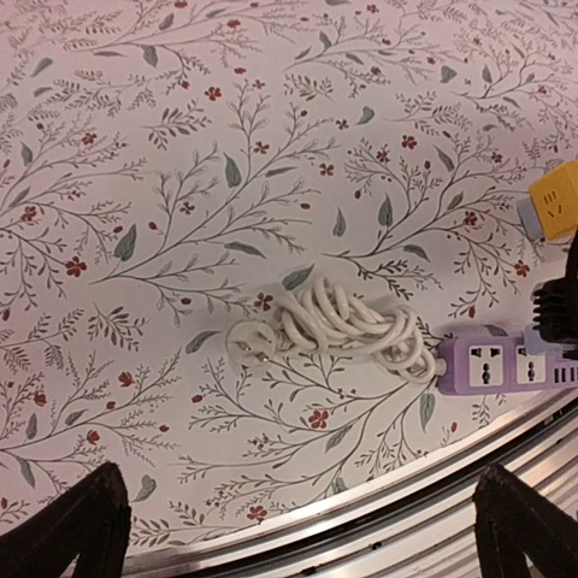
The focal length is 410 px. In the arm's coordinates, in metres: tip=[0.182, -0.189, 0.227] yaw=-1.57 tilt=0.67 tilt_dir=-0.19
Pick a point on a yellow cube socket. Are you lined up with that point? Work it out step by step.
Yellow cube socket: at (561, 193)
Where the gripper would land, going straight down: (259, 412)
Error right in the image ≈ 0.261 m
Error up in the image ≈ 0.179 m
Image right, in the arm's axes = (cos(yaw), sin(yaw)) = (cos(-1.57), sin(-1.57)) = (0.001, -1.000)
Image up, in the arm's axes = (-sin(yaw), cos(yaw)) = (1.000, 0.001)
Move = error right · image right + error up · image up = 0.261 · (0.001, -1.000) + 0.179 · (1.000, 0.001) = (0.179, -0.261) m
Goal = tip + move = (0.182, -0.189) + (0.179, -0.261) = (0.361, -0.450) m
Distance to move = √(0.179² + (-0.261)²) = 0.316 m
Lined up (within 0.02 m)? 0.316 ≥ 0.02, so no
